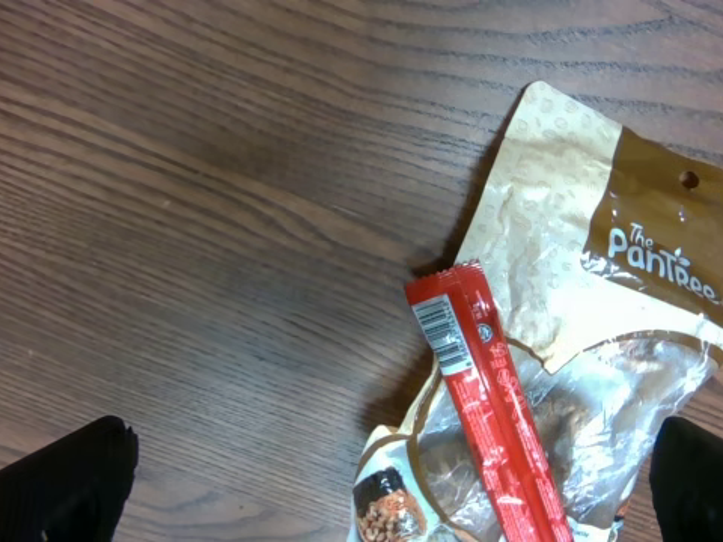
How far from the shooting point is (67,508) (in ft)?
0.256

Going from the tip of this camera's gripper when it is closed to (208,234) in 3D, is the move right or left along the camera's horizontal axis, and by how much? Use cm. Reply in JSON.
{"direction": "left", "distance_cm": 7.0}

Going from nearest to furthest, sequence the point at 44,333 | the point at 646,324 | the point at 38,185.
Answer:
1. the point at 646,324
2. the point at 38,185
3. the point at 44,333

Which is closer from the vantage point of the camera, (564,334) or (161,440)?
(564,334)

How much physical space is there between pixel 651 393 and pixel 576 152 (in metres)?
0.107

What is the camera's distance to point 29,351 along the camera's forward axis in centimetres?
24.0

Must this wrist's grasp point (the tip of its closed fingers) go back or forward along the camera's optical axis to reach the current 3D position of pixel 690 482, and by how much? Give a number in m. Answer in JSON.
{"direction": "back", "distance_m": 0.021}

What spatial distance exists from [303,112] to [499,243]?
0.096 meters

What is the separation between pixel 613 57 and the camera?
0.621 feet

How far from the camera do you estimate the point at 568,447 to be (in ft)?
0.669

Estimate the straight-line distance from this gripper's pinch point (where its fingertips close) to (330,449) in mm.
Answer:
163

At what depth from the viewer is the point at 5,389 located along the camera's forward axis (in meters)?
0.246

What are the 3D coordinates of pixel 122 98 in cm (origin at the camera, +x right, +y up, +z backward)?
(-9.7, 7.1, -20.4)

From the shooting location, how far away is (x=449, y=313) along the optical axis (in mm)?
200

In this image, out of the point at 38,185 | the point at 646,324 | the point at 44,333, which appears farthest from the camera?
the point at 44,333

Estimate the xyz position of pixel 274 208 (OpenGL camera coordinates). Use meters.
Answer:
(-0.037, 0.027, -0.213)

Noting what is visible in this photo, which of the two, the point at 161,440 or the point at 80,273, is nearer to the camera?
the point at 80,273

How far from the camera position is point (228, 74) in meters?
0.199

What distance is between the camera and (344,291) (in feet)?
0.729

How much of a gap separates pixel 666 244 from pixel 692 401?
92 millimetres

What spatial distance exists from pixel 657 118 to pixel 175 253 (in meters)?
0.213

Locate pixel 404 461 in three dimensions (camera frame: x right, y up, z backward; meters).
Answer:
(0.019, -0.084, -0.214)

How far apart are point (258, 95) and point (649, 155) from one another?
0.533 ft

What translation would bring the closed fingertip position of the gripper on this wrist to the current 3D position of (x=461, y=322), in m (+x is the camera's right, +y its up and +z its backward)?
(0.038, 0.013, -0.103)

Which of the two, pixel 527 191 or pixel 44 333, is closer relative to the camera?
pixel 527 191

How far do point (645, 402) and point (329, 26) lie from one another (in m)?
0.202

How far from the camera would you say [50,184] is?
0.708 feet
